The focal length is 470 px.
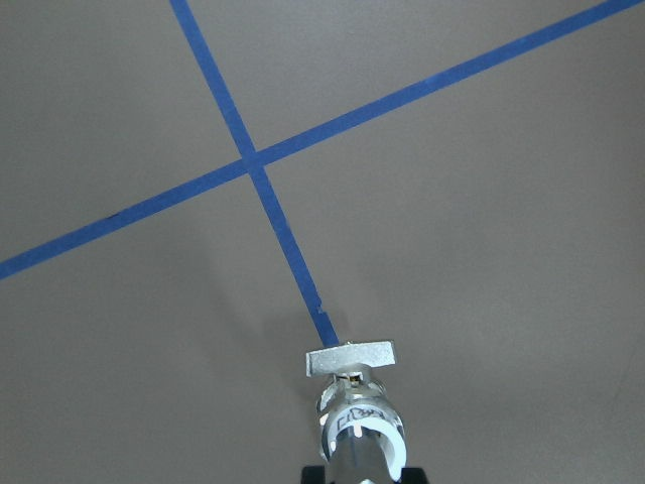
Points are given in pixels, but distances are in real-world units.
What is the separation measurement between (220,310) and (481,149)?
0.642ft

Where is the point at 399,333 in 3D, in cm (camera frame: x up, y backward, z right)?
(-5.9, -29.7, 4.9)

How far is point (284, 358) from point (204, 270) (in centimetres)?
7.5

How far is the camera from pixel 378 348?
248mm

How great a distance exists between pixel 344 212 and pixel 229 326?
102mm

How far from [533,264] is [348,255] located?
0.394 ft

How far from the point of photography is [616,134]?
0.302m

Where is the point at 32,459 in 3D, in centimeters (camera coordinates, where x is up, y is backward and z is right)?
(-13.7, -28.9, -18.1)

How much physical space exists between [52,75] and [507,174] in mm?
295

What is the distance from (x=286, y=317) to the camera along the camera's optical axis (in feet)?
0.968

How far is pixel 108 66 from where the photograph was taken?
0.959 feet

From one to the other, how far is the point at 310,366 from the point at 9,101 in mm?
249

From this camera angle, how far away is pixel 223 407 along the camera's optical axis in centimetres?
29.3

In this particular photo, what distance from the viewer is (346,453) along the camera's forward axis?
0.177 metres

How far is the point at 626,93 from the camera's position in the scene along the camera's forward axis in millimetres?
303

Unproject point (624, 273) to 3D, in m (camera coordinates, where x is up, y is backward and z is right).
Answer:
(-0.022, -0.302, 0.196)

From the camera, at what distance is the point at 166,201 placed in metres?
0.293

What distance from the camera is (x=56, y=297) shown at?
0.953 ft
